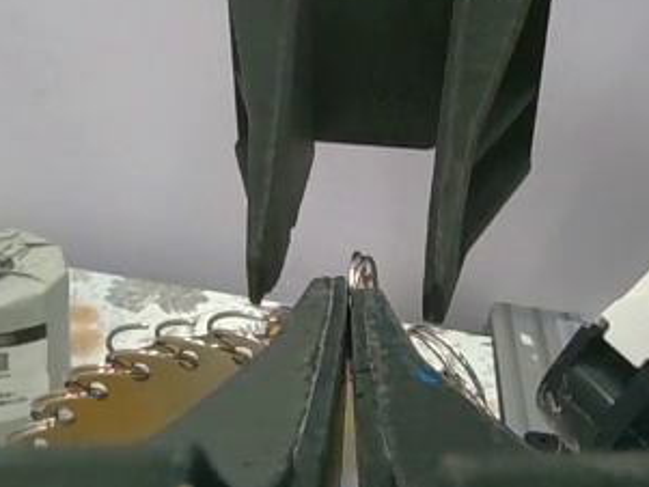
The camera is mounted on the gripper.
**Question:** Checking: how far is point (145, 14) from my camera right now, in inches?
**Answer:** 28.6 inches, roughly.

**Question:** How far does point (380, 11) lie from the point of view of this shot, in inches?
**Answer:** 8.9 inches or so.

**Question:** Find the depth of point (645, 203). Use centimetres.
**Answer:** 76.2 centimetres, roughly.

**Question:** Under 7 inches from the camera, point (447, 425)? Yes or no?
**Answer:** Yes.

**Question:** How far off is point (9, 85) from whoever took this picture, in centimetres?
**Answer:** Its depth is about 76.9 centimetres.

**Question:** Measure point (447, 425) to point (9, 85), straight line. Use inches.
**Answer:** That's roughly 30.1 inches.

